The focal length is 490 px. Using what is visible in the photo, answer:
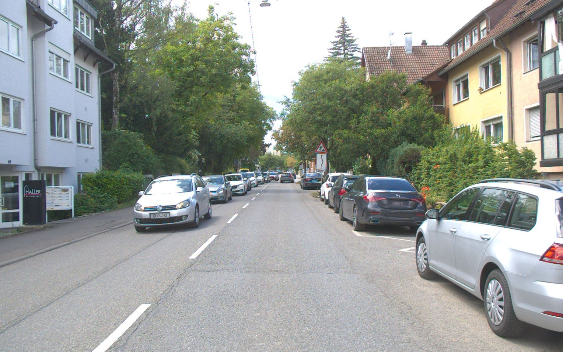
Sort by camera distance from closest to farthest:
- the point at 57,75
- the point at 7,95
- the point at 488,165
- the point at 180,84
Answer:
the point at 488,165 < the point at 7,95 < the point at 57,75 < the point at 180,84

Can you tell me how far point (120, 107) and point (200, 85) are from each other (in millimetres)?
6326

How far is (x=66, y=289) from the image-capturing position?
273 inches

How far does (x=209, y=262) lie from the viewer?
27.8ft

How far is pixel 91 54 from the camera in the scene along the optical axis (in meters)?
24.9

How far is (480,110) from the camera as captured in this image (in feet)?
84.4

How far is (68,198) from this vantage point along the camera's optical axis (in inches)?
762

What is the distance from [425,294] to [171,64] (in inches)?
1494

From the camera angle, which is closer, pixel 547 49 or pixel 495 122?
pixel 547 49

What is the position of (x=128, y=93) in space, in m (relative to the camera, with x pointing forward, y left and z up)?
(35.10, 10.96, 5.63)

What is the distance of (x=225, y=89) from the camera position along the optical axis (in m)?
43.9

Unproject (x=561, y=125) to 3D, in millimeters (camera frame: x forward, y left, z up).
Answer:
(18245, -10442, 1776)

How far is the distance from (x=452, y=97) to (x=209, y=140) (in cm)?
3697

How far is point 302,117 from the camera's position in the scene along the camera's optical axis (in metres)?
28.5

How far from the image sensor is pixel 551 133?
57.3 ft

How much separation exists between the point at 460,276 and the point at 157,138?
103 ft

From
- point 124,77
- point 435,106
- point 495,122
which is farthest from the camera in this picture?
point 124,77

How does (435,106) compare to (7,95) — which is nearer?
(7,95)

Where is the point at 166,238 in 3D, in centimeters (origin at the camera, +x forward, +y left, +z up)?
(1197, 278, -145)

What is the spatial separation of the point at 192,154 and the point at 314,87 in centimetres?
2926

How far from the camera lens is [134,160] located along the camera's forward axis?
2928 cm

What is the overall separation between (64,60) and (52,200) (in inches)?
261

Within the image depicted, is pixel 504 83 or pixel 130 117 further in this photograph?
pixel 130 117
